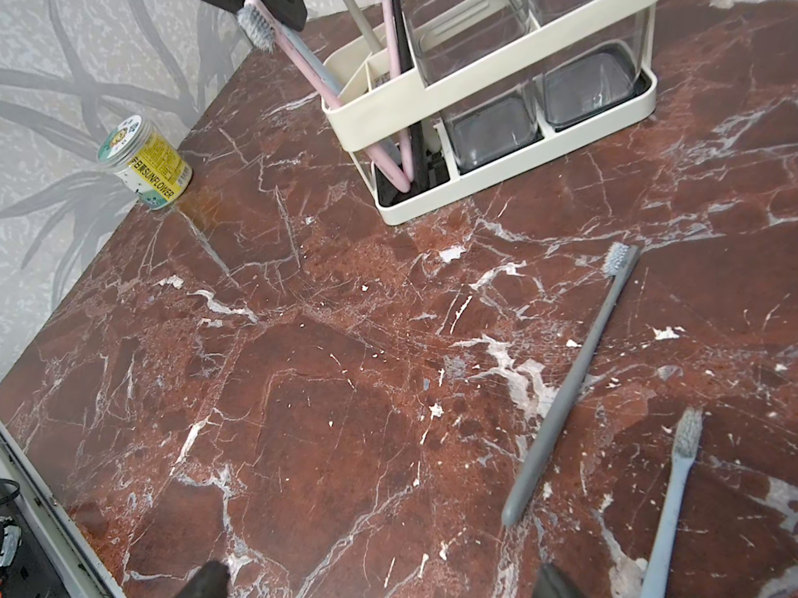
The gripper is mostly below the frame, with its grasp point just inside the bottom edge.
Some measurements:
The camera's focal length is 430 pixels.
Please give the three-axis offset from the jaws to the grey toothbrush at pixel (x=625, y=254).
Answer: right by 15.9 centimeters; up by 0.8 centimeters; forward by 20.8 centimeters
